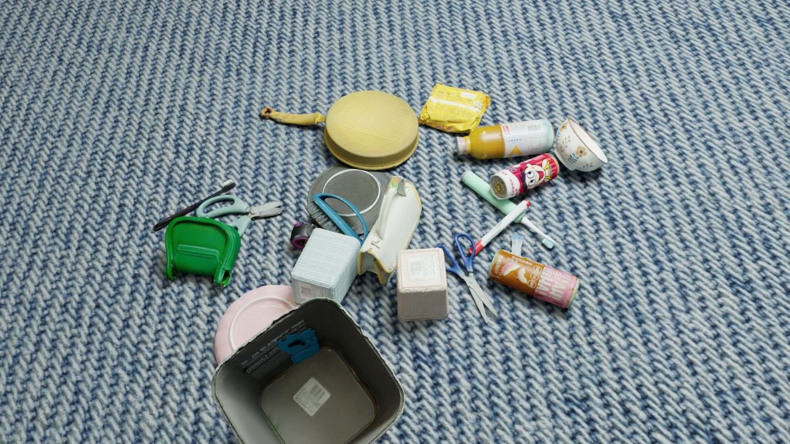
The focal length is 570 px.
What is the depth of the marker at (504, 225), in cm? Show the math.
Opposite edges: (474, 249), (529, 200)
Actual span across the line of sight ≈ 13.4 cm
Span in the image = √((529 - 474)² + (249 - 200)²) = 74 px
Distance from the camera = focal length × actual span / span in the image = 570 × 13.4 / 74 = 103.2 cm
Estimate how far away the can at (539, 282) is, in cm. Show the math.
Opposite edges: (491, 263), (575, 294)
Actual span across the line of sight ≈ 15.4 cm
Span in the image = √((575 - 491)² + (294 - 263)²) = 90 px
Distance from the camera = focal length × actual span / span in the image = 570 × 15.4 / 90 = 97.5 cm
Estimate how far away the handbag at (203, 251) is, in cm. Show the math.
Opposite edges: (165, 249), (239, 249)
Actual span across the line of sight ≈ 13.5 cm
Span in the image = 239 - 165 = 74 px
Distance from the camera = focal length × actual span / span in the image = 570 × 13.5 / 74 = 104.0 cm
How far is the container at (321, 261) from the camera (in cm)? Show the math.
Opposite edges: (326, 229), (326, 298)
Actual span across the line of sight ≈ 11.7 cm
Span in the image = 298 - 229 = 69 px
Distance from the camera = focal length × actual span / span in the image = 570 × 11.7 / 69 = 96.7 cm
